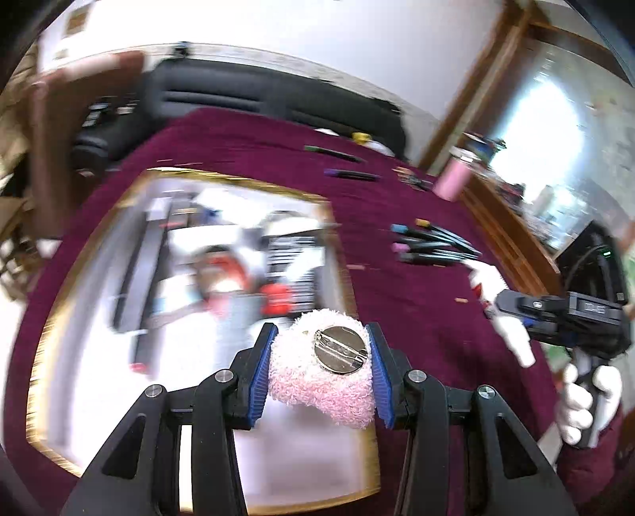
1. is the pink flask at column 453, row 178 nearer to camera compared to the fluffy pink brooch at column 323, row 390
No
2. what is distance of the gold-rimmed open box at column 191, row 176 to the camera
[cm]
Looks like 25.1 centimetres.
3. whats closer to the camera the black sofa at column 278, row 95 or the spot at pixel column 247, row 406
the spot at pixel column 247, row 406
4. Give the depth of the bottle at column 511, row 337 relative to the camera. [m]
Close to 0.154 metres.
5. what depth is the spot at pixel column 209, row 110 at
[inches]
19.9 inches or so.
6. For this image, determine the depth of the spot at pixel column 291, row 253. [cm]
That's 22.4 centimetres.
